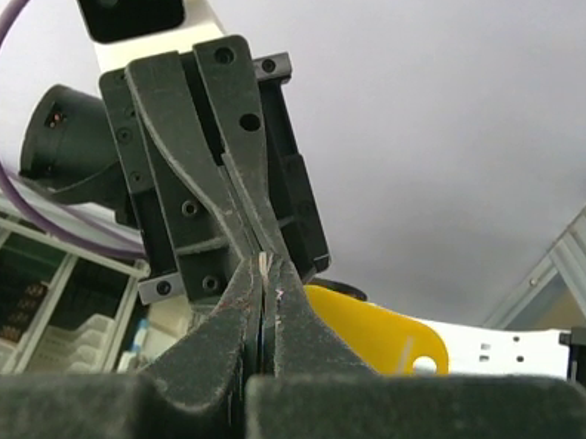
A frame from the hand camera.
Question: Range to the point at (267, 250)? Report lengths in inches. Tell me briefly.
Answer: Its depth is about 7 inches.

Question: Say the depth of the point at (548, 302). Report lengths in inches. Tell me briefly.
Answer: Its depth is about 30 inches.

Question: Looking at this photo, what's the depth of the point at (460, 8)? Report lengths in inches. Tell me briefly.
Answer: Its depth is about 24 inches.

